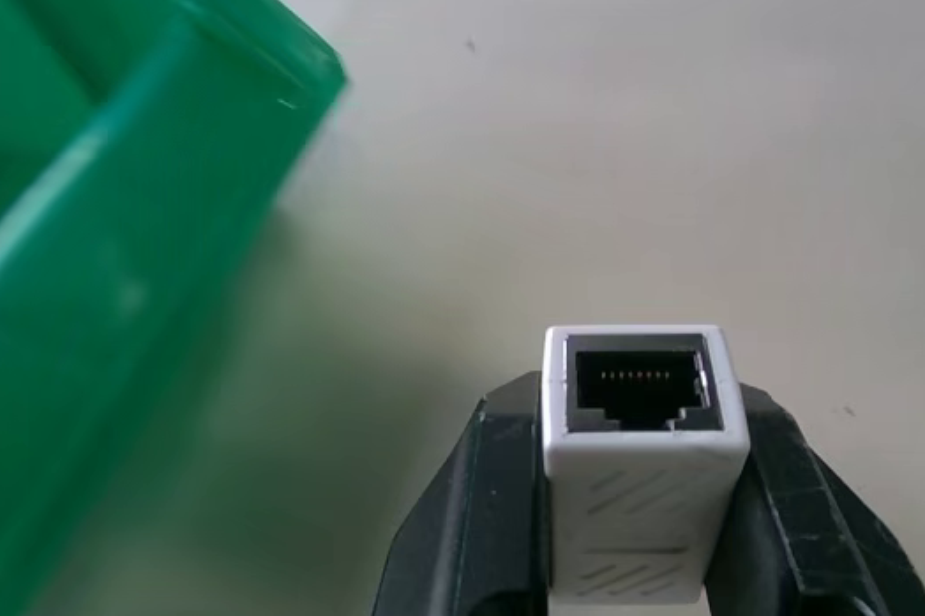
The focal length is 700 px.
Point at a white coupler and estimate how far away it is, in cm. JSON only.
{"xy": [636, 447], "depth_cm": 6.8}
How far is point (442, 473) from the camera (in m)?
0.068
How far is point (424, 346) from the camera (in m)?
0.130
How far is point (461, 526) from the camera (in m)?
0.063
